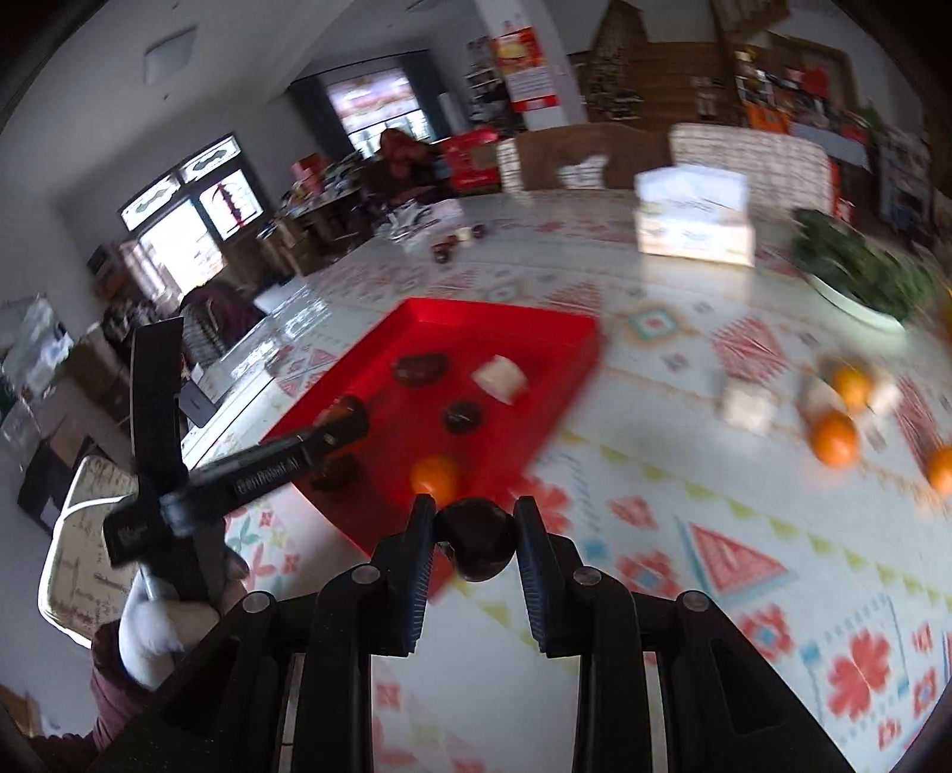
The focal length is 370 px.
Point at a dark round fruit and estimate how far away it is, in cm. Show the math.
Pixel: (464, 414)
Edges: (443, 418), (482, 418)
Apparent span = 482 - 443 = 39 px
Real span: about 2.8 cm
Depth = focal length * real span / apparent span = 370 * 2.8 / 39 = 26.6 cm
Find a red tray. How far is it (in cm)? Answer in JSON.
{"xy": [553, 347], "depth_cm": 31.1}
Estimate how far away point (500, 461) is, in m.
0.207
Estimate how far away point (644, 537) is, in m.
0.180
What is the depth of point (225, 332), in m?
1.054
